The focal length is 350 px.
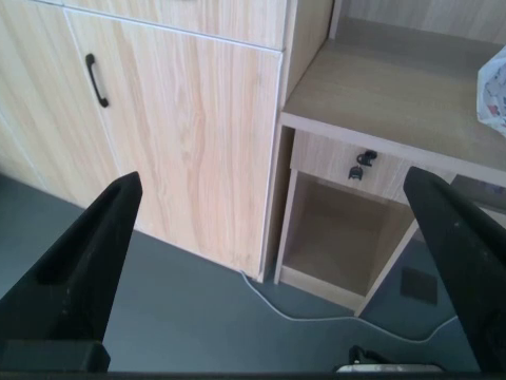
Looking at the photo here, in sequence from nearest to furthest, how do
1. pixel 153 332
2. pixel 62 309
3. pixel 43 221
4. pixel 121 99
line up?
pixel 62 309, pixel 121 99, pixel 153 332, pixel 43 221

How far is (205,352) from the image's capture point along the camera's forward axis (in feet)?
3.119

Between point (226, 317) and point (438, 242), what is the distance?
979 millimetres

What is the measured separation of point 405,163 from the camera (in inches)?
23.36

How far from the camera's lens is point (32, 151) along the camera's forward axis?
1.036 metres

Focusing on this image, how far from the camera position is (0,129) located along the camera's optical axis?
3.344 ft

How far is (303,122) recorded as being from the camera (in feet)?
1.974

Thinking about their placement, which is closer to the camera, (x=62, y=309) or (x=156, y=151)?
(x=62, y=309)

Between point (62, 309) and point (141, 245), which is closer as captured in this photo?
point (62, 309)

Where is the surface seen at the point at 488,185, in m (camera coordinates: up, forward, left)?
(0.007, 0.596, -0.392)

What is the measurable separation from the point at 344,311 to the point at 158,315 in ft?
1.800

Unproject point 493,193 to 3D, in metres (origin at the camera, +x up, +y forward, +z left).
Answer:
(-0.007, 0.600, -0.402)

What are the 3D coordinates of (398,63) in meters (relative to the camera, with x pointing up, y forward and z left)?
(0.256, 0.725, -0.294)

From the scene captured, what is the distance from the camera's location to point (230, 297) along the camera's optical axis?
3.450 ft

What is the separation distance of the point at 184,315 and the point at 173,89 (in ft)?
2.193

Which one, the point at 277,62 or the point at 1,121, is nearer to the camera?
the point at 277,62

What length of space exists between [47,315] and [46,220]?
134.3 centimetres

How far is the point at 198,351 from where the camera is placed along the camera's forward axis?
3.124ft

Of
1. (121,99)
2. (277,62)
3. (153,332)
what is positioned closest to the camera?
(277,62)

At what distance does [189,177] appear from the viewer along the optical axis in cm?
82.0

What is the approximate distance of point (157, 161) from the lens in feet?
2.693

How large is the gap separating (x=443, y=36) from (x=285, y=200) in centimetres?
51.6

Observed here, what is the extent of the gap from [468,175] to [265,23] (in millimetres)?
387
